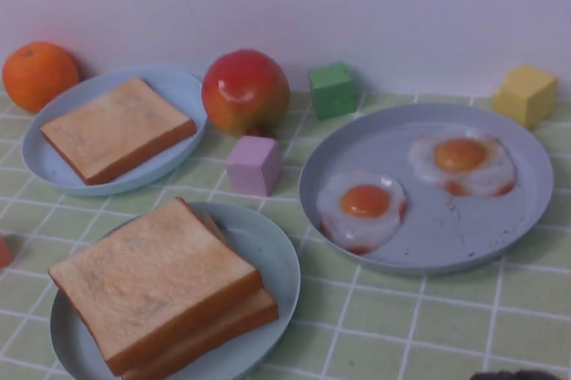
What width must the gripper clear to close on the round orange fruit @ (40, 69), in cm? My estimate is 7.6 cm.
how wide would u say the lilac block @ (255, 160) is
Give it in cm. Around 5.0 cm across.
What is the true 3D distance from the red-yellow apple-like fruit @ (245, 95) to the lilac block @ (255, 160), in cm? Straight line: 6.4 cm.
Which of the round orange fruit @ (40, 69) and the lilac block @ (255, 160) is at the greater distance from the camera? The round orange fruit is further.
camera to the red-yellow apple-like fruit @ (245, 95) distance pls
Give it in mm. It's 570 mm away.
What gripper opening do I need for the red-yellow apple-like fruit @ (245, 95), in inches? Just about 3.0 in.
